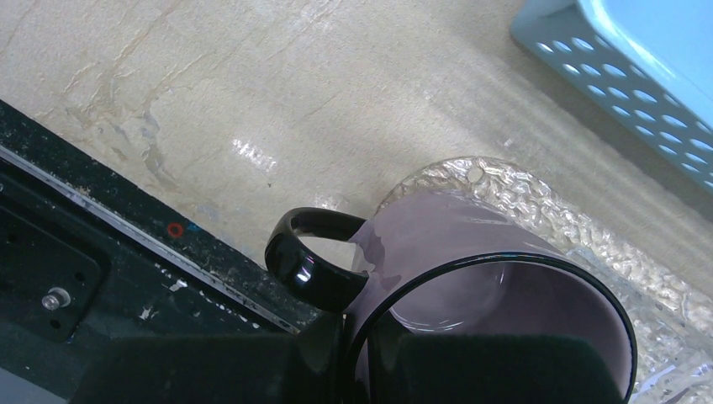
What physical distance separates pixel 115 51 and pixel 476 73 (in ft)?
0.588

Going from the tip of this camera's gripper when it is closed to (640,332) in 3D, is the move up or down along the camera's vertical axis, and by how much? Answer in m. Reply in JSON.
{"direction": "down", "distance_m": 0.040}

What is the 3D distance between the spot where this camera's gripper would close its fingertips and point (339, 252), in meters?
0.056

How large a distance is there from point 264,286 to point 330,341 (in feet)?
0.500

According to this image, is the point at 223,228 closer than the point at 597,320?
No

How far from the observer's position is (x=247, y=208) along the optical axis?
0.204m

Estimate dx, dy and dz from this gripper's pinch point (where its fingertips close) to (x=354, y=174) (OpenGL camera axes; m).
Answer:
(-0.002, 0.053, -0.049)

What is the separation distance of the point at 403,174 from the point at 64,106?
182mm

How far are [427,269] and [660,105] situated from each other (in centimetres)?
9.5

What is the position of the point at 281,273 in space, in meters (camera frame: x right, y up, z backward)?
(-0.024, -0.019, -0.106)

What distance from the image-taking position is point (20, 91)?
0.188 metres

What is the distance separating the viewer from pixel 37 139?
0.700 feet

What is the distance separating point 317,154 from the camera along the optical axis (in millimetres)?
193

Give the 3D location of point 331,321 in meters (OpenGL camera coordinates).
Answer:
(-0.009, -0.032, -0.103)

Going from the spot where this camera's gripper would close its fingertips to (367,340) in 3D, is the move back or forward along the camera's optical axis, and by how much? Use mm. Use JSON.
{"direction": "back", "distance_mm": 48}

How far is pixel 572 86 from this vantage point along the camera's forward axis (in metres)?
0.176

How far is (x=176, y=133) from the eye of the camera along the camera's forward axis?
192 mm

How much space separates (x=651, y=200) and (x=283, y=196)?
19.7 cm

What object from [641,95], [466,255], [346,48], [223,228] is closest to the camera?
[466,255]

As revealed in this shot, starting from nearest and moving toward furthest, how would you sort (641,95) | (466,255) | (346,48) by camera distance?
(466,255)
(641,95)
(346,48)

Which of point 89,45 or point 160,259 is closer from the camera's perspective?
point 89,45

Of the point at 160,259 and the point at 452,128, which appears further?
the point at 160,259

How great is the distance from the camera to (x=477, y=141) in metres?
0.187

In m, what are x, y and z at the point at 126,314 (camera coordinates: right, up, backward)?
(-0.147, -0.067, -0.225)

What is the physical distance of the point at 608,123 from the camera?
0.181m

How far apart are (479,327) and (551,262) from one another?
0.081 meters

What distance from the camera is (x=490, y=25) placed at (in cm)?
17.0
